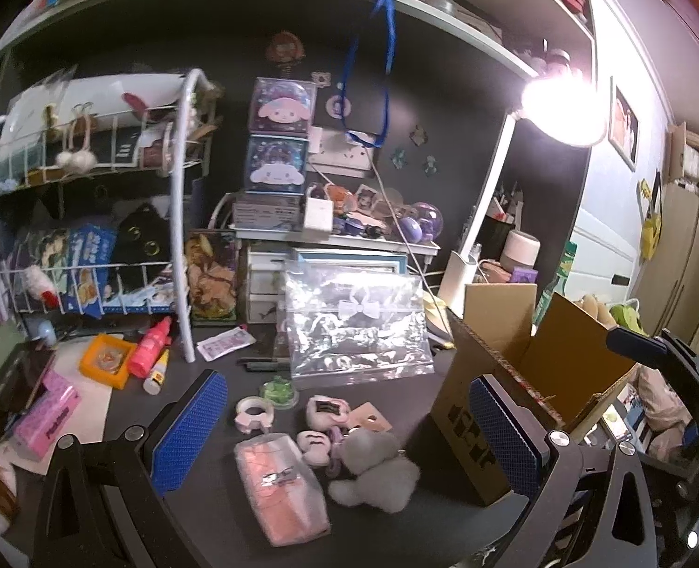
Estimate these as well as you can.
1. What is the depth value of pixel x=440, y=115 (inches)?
Around 21.7 in.
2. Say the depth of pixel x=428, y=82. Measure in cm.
Around 50.6 cm.
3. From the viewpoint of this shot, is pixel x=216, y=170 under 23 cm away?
No.
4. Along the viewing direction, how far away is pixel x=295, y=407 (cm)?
Around 31.7 cm.
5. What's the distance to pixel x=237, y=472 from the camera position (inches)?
Around 8.7 in.
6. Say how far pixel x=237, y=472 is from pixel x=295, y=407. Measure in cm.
Around 11.2 cm.
